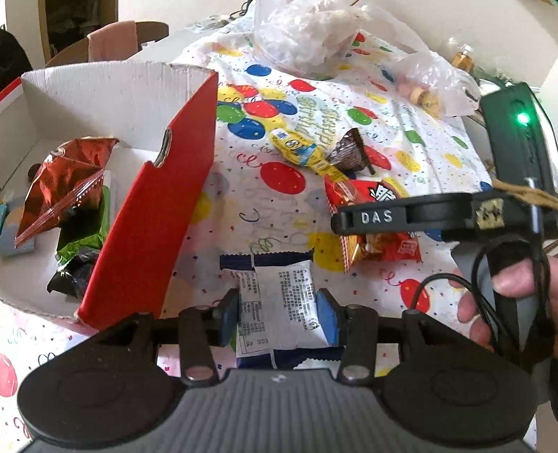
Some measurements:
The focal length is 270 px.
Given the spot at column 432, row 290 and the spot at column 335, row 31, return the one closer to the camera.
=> the spot at column 432, row 290
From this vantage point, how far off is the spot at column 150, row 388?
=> ~4.9 centimeters
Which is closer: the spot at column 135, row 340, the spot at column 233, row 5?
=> the spot at column 135, row 340
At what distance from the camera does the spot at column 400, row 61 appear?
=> ~49.6 centimeters
